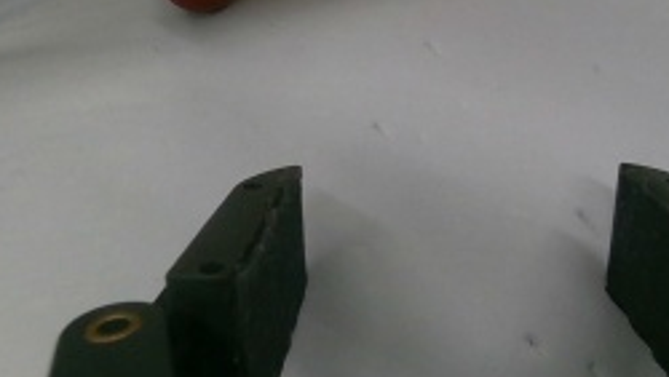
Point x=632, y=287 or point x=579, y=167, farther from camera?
Comparing how far point x=632, y=287 and point x=579, y=167 are from the camera, the farther is point x=579, y=167.
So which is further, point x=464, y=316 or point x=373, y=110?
Comparing how far point x=464, y=316 and point x=373, y=110 are from the camera, the farther is point x=373, y=110.
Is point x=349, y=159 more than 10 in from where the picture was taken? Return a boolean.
false
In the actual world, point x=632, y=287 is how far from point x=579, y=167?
The Euclidean distance from point x=632, y=287 to point x=579, y=167 measures 1.5 in.
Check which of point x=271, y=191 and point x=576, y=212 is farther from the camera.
Of point x=271, y=191 and point x=576, y=212, the more distant from the viewpoint is point x=576, y=212.
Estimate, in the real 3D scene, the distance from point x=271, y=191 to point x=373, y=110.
The distance separating point x=271, y=191 and point x=373, y=110 is roughly 1.9 in.
